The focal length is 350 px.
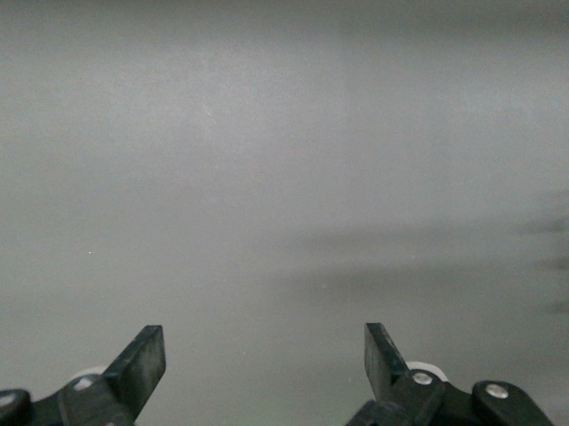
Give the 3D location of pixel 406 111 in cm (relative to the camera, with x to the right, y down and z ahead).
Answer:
(18.4, -16.3, 52.8)

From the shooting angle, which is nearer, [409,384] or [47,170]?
[409,384]

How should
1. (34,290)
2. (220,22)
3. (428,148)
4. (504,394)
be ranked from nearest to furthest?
(504,394)
(220,22)
(428,148)
(34,290)

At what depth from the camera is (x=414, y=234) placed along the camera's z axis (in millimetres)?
563

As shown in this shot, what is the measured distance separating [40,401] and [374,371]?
11.4 cm

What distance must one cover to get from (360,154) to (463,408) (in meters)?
0.471

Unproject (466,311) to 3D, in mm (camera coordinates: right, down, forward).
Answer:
(307, 164, 588)

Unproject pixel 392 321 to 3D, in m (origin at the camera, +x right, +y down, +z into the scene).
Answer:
(0.181, 0.180, 0.590)

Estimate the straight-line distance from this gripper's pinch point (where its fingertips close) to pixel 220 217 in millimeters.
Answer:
408

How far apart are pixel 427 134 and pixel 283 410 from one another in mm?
537

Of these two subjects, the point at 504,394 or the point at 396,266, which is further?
the point at 396,266

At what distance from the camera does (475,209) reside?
0.557m

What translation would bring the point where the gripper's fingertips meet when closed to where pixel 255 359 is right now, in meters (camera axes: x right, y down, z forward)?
(-0.045, 0.189, 0.438)

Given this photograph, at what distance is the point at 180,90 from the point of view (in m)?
0.520

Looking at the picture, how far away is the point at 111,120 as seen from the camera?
0.527m

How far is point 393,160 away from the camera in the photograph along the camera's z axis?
54.1cm

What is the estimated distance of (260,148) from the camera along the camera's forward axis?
53.7 cm

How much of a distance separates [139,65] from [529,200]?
64.8 cm

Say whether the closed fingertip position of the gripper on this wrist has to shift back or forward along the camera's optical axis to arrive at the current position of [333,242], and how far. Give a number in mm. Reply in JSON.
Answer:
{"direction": "forward", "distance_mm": 400}

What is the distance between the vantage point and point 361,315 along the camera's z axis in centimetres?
58.7

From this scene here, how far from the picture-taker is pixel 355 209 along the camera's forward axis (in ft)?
1.820

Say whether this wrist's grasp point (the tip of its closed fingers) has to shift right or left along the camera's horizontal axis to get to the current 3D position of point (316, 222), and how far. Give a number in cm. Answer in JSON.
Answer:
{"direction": "right", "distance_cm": 5.7}

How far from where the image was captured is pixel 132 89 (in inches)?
20.45

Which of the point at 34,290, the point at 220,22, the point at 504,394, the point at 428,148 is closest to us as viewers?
the point at 504,394

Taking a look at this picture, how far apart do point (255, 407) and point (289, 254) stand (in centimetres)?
29.5

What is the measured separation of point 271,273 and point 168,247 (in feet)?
0.574

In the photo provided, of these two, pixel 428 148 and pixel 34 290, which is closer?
pixel 428 148
